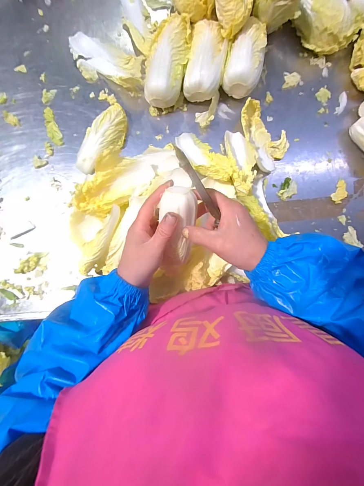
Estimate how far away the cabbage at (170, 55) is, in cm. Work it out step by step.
Edges: (178, 14), (156, 108)
Real span ≈ 18.7 cm
Span in pixels = √((178 − 156)² + (108 − 14)²) = 97 px
Focal length ≈ 240 px
Depth = focal length × real span / span in pixels = 240 × 18.7 / 97 = 46.3 cm
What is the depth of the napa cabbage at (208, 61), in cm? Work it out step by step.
Edges: (214, 21), (198, 102)
Real span ≈ 16.2 cm
Span in pixels = √((214 − 198)² + (102 − 21)²) = 83 px
Depth = focal length × real span / span in pixels = 240 × 16.2 / 83 = 46.8 cm
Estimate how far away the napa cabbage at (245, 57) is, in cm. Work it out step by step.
Edges: (256, 18), (235, 99)
Real span ≈ 16.2 cm
Span in pixels = √((256 − 235)² + (99 − 18)²) = 84 px
Depth = focal length × real span / span in pixels = 240 × 16.2 / 84 = 46.3 cm
